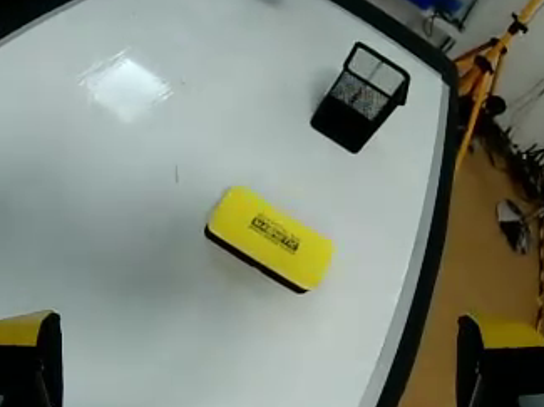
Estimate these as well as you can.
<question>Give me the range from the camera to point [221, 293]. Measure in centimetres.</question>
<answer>28.8 cm, roughly.</answer>
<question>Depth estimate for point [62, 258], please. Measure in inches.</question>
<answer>Approximately 9.9 in.</answer>
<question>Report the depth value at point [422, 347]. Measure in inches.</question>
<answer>Its depth is about 48.9 in.</answer>
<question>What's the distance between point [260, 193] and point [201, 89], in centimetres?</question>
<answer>Estimated: 14.8 cm.</answer>
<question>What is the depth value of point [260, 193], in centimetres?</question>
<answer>35.0 cm.</answer>
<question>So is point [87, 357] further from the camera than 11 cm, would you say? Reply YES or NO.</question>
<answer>YES.</answer>
